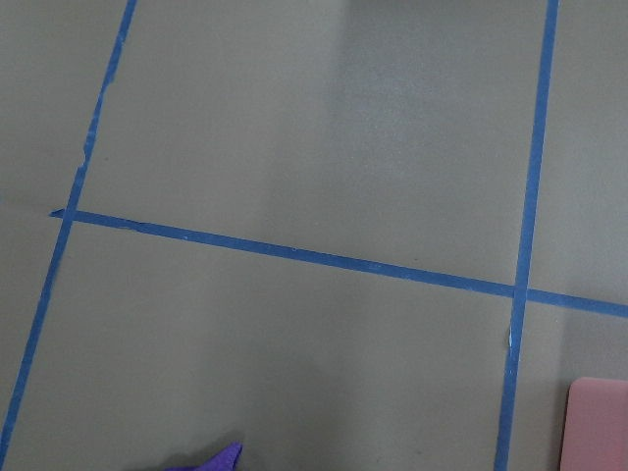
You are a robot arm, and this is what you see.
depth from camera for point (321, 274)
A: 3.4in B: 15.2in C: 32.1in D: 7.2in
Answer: B
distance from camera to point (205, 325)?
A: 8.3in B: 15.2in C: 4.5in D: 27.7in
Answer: B
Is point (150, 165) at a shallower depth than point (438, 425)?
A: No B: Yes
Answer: A
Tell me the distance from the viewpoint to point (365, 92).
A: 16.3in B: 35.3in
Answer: A
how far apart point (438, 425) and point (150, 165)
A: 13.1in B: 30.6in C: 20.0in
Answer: A
